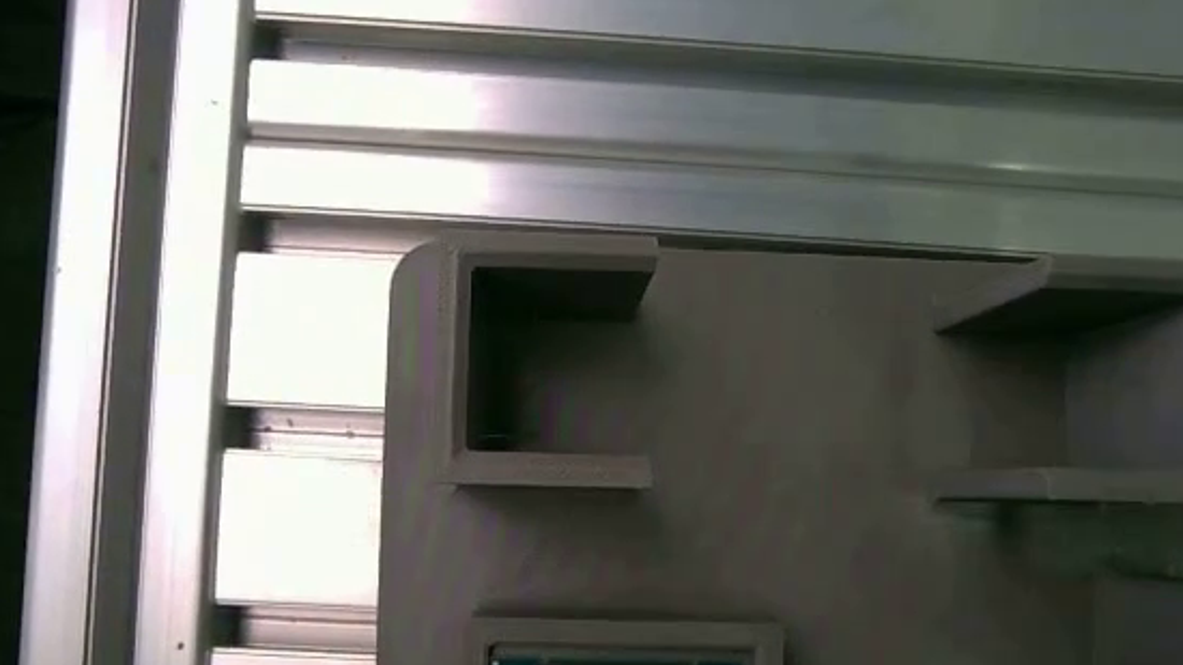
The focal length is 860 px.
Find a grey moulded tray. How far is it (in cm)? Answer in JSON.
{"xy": [1106, 369], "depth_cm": 15.7}
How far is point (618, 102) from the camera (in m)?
0.178
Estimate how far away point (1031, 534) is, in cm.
16.9
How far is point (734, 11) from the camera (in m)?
0.178
